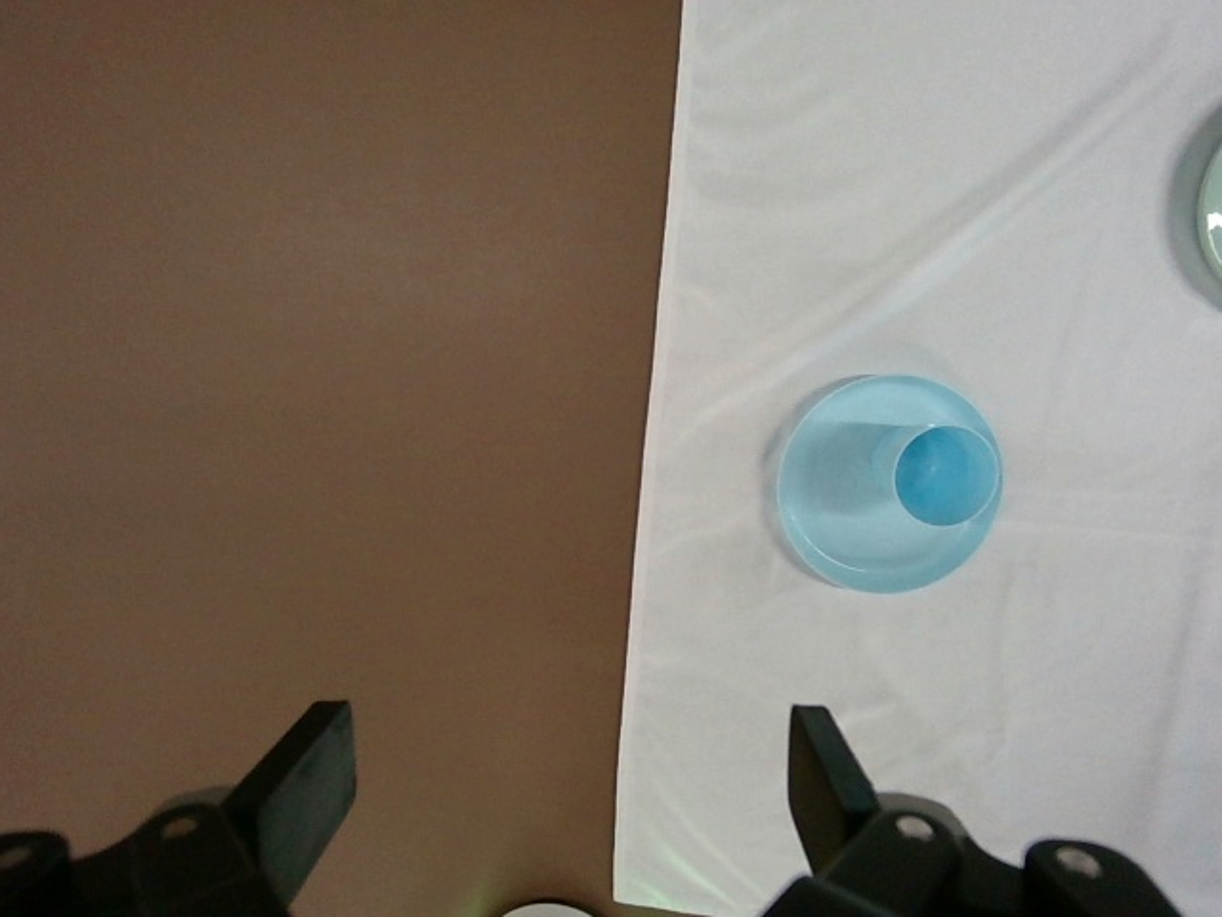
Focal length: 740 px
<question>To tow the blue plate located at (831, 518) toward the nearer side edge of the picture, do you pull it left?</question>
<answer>no</answer>
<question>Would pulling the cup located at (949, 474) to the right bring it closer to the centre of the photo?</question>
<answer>no</answer>
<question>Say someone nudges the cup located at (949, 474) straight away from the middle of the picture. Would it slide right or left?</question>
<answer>right</answer>
